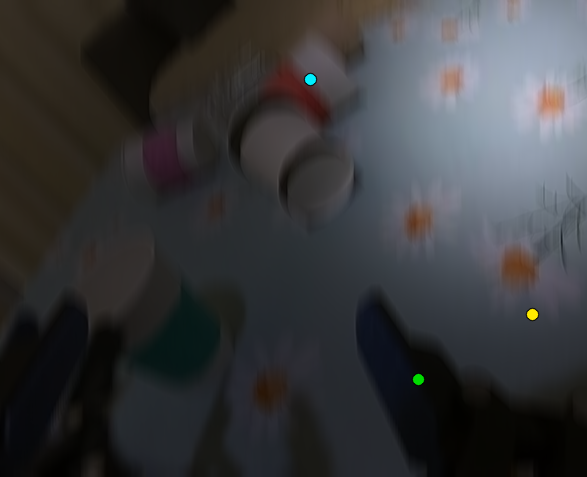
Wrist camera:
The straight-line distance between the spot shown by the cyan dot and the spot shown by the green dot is 12.3 inches.
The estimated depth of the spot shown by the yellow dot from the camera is 7.0 inches.
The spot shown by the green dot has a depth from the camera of 3.4 inches.
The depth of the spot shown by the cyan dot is 13.8 inches.
